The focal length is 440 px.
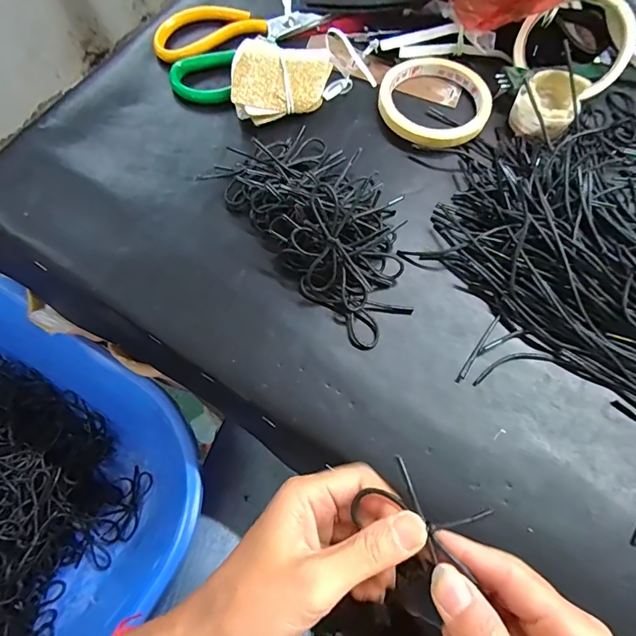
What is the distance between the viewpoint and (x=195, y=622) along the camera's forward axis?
0.197 m

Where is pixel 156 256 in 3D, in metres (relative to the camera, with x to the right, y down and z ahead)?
(-0.119, -0.046, 0.327)

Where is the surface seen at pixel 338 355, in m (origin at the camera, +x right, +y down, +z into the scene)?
(0.014, 0.026, 0.306)

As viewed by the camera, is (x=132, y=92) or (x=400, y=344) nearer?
(x=400, y=344)

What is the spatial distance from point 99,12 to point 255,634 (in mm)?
1437

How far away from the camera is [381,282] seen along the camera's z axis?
32.8cm

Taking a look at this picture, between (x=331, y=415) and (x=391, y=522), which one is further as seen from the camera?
(x=331, y=415)

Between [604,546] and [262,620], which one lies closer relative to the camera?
[262,620]

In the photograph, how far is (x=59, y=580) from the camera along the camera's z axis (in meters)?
0.481

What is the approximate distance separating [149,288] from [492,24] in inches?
14.38

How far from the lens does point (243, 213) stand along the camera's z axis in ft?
1.115

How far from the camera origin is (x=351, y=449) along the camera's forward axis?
28.6 centimetres

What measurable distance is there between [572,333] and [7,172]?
0.439 meters

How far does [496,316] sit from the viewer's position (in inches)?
12.69

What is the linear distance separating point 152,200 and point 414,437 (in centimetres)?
26.3

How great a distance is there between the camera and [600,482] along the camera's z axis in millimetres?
282

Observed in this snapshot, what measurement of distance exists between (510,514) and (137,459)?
1.349ft

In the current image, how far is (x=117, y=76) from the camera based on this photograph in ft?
1.298

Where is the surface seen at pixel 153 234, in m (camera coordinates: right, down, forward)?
(-0.124, -0.063, 0.334)

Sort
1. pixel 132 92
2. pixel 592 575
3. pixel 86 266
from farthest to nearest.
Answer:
1. pixel 132 92
2. pixel 86 266
3. pixel 592 575

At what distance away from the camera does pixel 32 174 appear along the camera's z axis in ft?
1.117

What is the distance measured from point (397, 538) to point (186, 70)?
397 mm

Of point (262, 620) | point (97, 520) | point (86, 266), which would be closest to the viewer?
point (262, 620)
